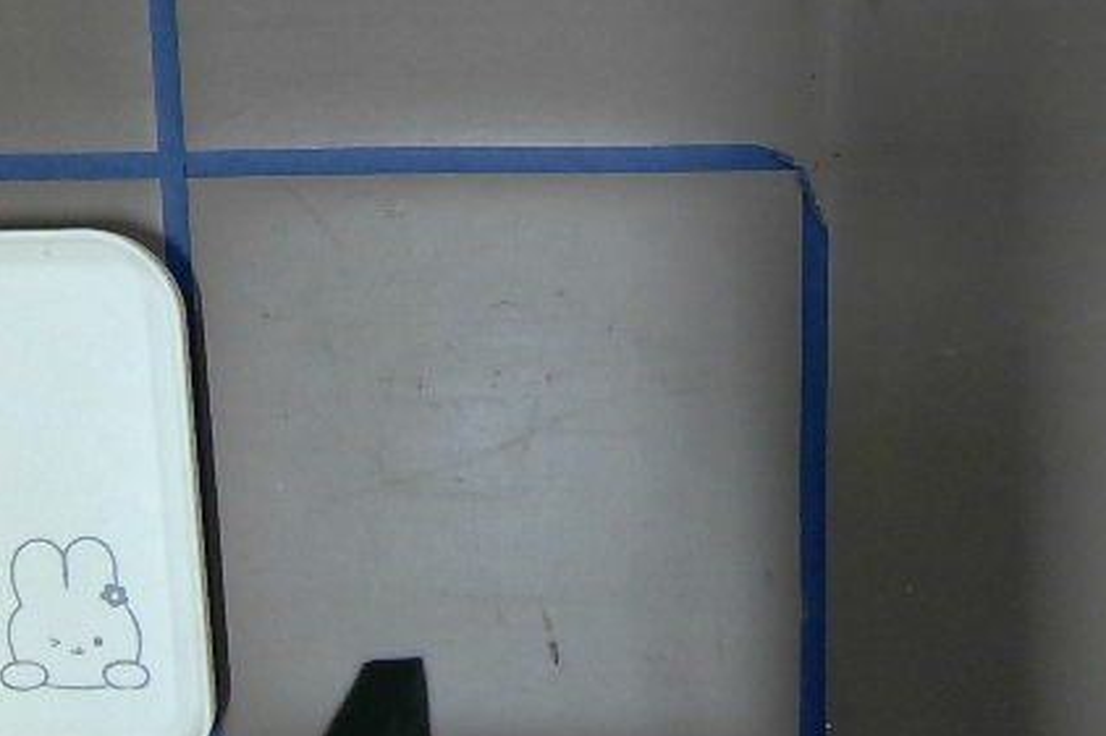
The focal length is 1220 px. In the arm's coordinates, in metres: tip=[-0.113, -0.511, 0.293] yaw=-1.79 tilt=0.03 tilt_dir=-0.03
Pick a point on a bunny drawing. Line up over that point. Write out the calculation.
Bunny drawing: pixel (72, 627)
Where the gripper would land: (760, 328)
Error right in the picture ≈ -0.273 m
Error up in the picture ≈ -0.115 m
Picture right, in the arm's axes = (cos(yaw), sin(yaw)) = (cos(-1.79), sin(-1.79)) = (-0.217, -0.976)
Picture up, in the arm's axes = (-sin(yaw), cos(yaw)) = (0.976, -0.217)
Move = error right * picture right + error up * picture up = -0.273 * (-0.217, -0.976) + (-0.115) * (0.976, -0.217) = (-0.053, 0.291) m
Target = tip + move = (-0.113, -0.511) + (-0.053, 0.291) = (-0.166, -0.220) m
Length of the move = sqrt((-0.053)^2 + 0.291^2) = 0.296 m
Lined up already (within 0.02 m)? 0.296 >= 0.02, so no
